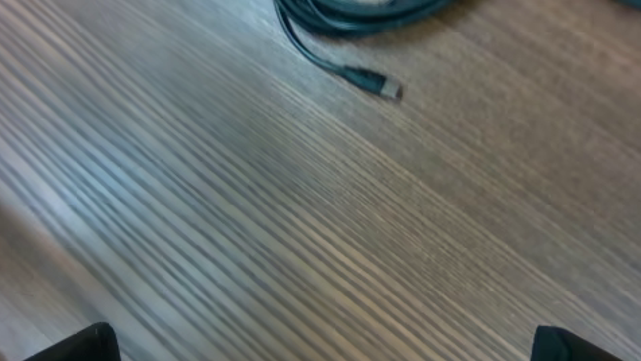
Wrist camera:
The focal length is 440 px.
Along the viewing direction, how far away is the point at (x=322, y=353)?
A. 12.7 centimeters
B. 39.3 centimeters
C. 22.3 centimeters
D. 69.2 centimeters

C

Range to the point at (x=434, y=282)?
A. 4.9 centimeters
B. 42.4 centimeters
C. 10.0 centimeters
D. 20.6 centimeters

D

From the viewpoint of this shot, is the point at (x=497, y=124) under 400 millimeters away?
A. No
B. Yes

B

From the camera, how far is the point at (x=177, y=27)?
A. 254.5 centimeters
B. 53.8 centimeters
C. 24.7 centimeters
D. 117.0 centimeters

C

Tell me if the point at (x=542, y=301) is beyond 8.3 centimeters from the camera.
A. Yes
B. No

A

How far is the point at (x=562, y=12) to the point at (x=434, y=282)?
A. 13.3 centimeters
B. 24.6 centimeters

A

